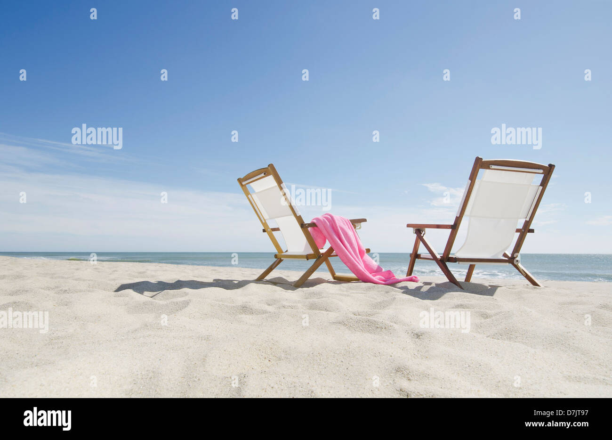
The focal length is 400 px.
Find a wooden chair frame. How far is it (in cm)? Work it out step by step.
Location: (459, 217)
Edge pixels: (407, 276), (551, 164)
Size in pixels = √((551 − 407)² + (276 − 164)²) = 182 px
True size ≈ 123.8 cm
Distance = focal length × true size / size in pixels = 400 × 123.8 / 182 = 272.1 cm
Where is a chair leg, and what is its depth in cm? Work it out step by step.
Location: (438, 259)
Edge pixels: (415, 230), (461, 289)
Size in pixels = √((461 − 415)² + (289 − 230)²) = 75 px
True size ≈ 51.5 cm
Distance = focal length × true size / size in pixels = 400 × 51.5 / 75 = 274.7 cm
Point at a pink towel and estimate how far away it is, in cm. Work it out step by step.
Location: (351, 249)
Edge pixels: (314, 217), (393, 283)
Size in pixels = √((393 − 314)² + (283 − 217)²) = 103 px
True size ≈ 75.5 cm
Distance = focal length × true size / size in pixels = 400 × 75.5 / 103 = 293.2 cm
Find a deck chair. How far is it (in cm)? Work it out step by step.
Location: (489, 217)
Edge pixels: (410, 274), (548, 164)
Size in pixels = √((548 − 410)² + (274 − 164)²) = 176 px
True size ≈ 120.3 cm
Distance = focal length × true size / size in pixels = 400 × 120.3 / 176 = 273.4 cm
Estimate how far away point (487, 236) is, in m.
2.753
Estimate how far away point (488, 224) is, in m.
2.736
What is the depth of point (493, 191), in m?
2.641
